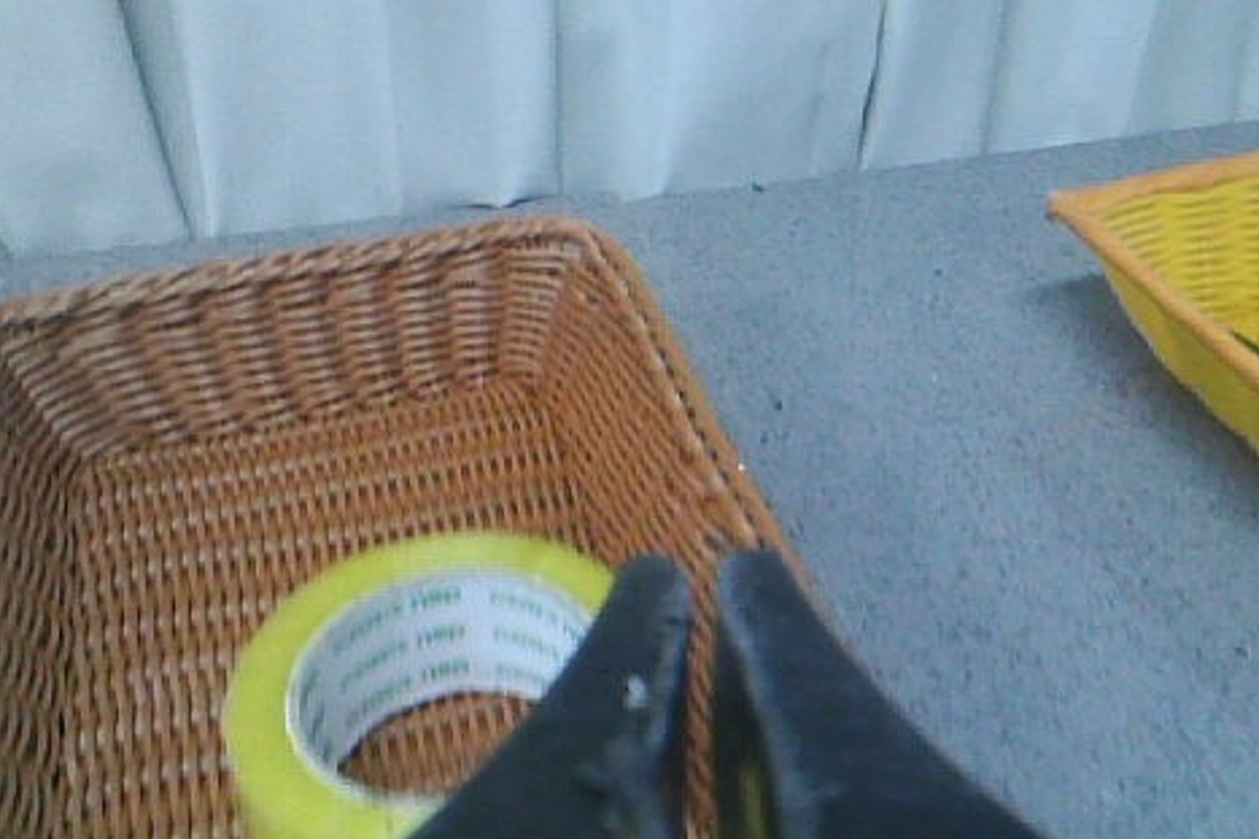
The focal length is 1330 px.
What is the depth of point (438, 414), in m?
0.51
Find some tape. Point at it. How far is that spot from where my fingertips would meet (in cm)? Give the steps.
Where the fingertips would meet: at (693, 712), depth ~ 11.6 cm
Tape: at (405, 624), depth ~ 37.7 cm
Forward = object depth - fingertip depth = 37.7 - 11.6 = 26.1 cm
Right of the fingertips ~ -8.2 cm
Down from the fingertips ~ 4.9 cm
Total distance = sqrt(forward**2 + right**2 + down**2) = sqrt(26.1**2 + (-8.2)**2 + 4.9**2) = 27.8 cm
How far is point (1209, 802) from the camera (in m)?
0.40
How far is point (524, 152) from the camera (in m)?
0.67
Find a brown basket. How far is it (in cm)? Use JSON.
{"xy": [141, 454], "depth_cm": 49.2}
